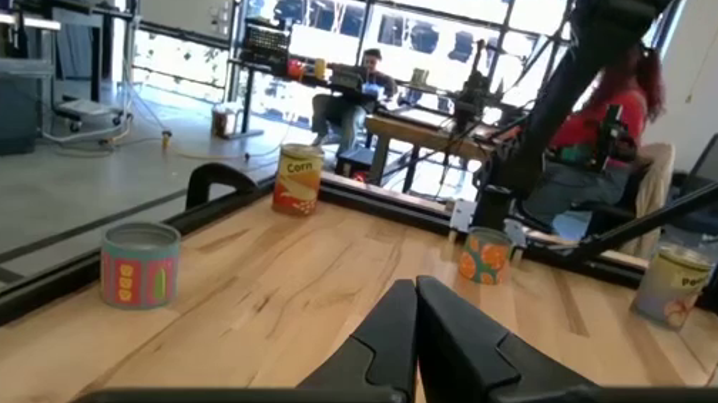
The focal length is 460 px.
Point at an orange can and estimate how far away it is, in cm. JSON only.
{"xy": [298, 182], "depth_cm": 67.0}
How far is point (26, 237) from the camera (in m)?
2.049
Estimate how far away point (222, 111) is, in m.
4.211
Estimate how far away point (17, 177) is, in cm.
262.4
